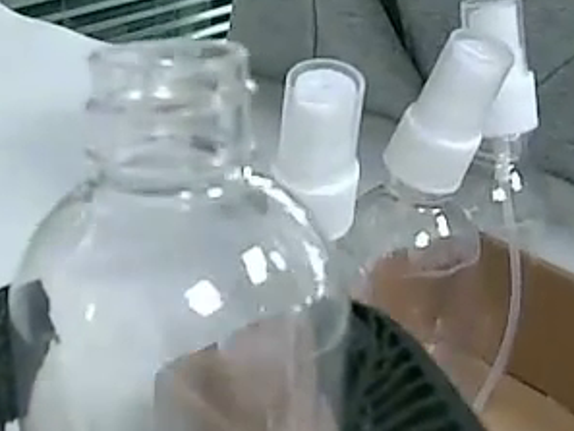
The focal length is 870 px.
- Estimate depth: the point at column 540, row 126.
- 44.3 cm
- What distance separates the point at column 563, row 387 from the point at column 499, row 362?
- 2.8 cm
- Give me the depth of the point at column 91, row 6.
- 92.5 cm
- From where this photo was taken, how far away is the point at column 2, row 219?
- 41.2 cm
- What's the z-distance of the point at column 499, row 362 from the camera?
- 32.0 cm
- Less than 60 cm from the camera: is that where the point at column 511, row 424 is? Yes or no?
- yes
